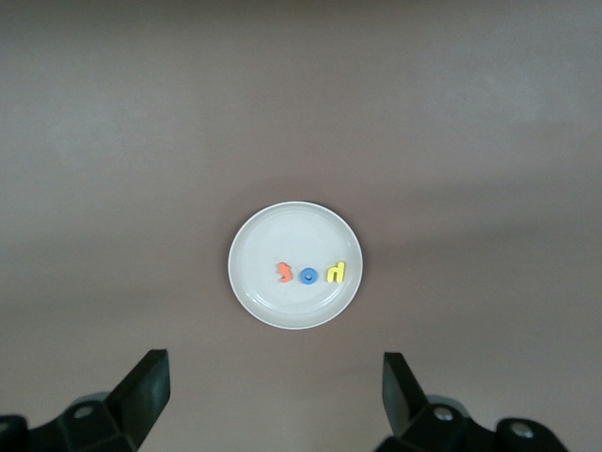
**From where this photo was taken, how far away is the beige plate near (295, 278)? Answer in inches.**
22.1 inches

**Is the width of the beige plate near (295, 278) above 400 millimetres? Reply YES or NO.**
NO

